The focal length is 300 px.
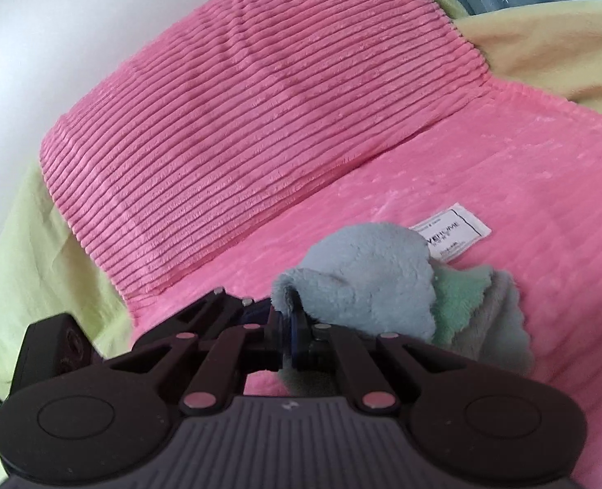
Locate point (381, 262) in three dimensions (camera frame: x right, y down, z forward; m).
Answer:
(0.036, 0.008, 0.136)

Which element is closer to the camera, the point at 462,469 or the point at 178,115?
the point at 462,469

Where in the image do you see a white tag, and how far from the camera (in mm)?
(453, 231), 263 mm

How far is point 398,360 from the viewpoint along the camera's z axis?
0.07m

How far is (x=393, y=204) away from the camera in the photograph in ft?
1.17

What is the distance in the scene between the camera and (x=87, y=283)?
60.2 centimetres

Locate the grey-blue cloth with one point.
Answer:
[363, 272]

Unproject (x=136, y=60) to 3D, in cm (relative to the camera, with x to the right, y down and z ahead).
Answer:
(-31.1, -35.2, 45.3)

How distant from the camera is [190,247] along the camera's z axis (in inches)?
21.01

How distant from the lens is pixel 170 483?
33 mm

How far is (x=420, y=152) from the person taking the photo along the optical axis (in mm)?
429

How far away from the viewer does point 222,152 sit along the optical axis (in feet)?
1.61

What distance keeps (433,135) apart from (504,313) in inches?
15.17

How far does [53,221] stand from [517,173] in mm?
823

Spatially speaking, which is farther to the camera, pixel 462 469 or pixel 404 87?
pixel 404 87

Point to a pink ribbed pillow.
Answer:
(256, 120)

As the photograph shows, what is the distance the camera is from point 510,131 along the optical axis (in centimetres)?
33.2

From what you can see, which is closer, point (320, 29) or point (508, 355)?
point (508, 355)

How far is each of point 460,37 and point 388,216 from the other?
46.2 centimetres

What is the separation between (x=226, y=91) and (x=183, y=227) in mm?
247
